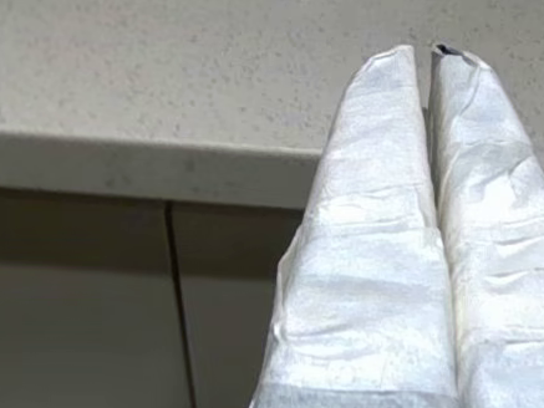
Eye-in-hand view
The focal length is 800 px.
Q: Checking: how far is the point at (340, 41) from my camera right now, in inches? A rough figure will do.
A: 16 inches.
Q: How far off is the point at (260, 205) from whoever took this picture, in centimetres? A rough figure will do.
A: 38 centimetres.
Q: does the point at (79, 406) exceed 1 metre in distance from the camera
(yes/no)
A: No.
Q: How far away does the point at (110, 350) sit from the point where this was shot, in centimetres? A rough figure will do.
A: 52 centimetres.
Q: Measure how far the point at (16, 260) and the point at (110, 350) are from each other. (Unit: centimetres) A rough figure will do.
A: 10 centimetres.
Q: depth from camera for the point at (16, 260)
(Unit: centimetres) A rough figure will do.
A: 46 centimetres.
